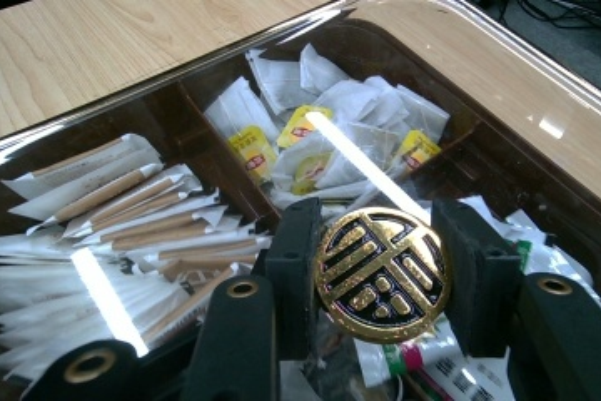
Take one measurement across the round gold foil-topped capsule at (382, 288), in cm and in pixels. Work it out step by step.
Actual size ≈ 3.0 cm
Endpoints: (382, 208), (382, 341)
Apparent size = 341 − 208 = 133 px
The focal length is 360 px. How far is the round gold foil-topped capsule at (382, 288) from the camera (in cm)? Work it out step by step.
Distance = focal length × actual size ÷ apparent size = 360 × 3.0 ÷ 133 = 8.1 cm
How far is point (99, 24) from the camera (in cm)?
32.4
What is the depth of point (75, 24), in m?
0.322
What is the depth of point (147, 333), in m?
0.145
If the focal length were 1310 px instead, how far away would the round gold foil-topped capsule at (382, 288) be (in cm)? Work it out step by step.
Distance = focal length × actual size ÷ apparent size = 1310 × 3.0 ÷ 133 = 29.5 cm
